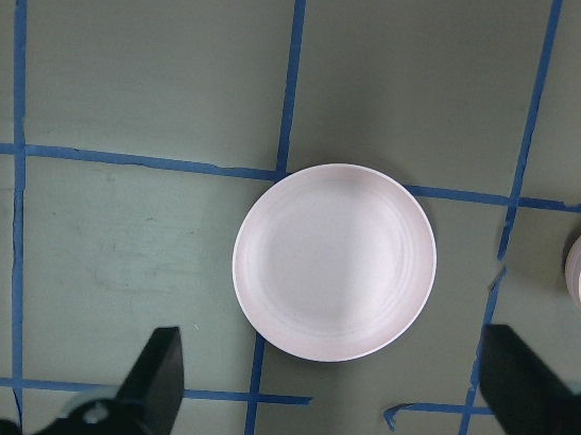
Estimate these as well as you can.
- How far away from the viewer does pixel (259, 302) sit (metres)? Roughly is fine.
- About 0.49 m.
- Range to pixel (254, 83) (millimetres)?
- The camera is 457 mm from pixel (254, 83).
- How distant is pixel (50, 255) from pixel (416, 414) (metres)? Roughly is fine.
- About 0.42 m.
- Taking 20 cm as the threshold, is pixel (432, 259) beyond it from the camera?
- Yes
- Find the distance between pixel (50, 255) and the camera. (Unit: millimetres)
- It's roughly 477 mm from the lens.
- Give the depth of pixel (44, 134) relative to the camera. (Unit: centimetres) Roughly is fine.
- Looks like 45 cm.
